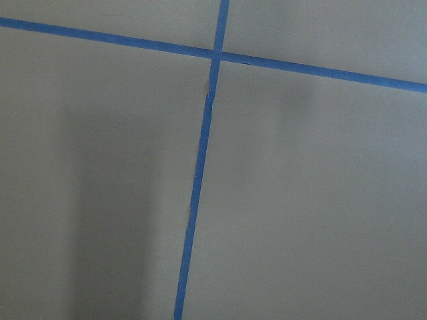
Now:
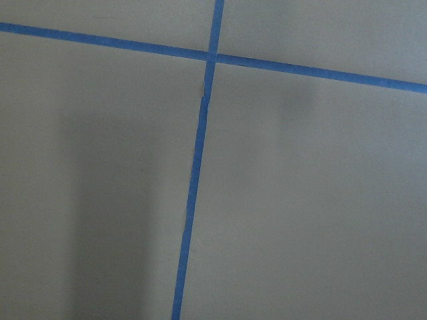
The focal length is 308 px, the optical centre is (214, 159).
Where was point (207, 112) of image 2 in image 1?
[211, 109]
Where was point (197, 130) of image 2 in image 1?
[201, 127]
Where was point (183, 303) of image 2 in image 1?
[186, 297]
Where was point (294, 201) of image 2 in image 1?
[296, 198]
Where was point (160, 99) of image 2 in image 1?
[165, 96]
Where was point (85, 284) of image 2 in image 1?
[89, 278]
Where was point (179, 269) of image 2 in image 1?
[182, 264]
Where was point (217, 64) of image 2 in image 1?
[222, 62]
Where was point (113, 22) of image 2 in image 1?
[119, 19]
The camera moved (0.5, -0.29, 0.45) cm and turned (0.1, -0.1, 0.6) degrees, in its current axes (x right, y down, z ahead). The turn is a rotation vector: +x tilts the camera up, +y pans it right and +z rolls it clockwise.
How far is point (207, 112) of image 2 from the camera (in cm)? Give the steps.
Same point in image 1: (211, 109)
Lens distortion: small
With the camera's turn undone = (211, 109) rotated by (-0.1, 0.1, -0.6) degrees = (211, 110)
Parallax in x = 211 - 207 = 4 px, too small to triangulate
Depth by eye ≈ 35.2 cm
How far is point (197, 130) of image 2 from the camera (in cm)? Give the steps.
Same point in image 1: (201, 127)
Lens distortion: small
With the camera's turn undone = (201, 127) rotated by (-0.1, 0.1, -0.6) degrees = (201, 128)
Parallax in x = 201 - 197 = 4 px, too small to triangulate
Depth by eye ≈ 35.3 cm
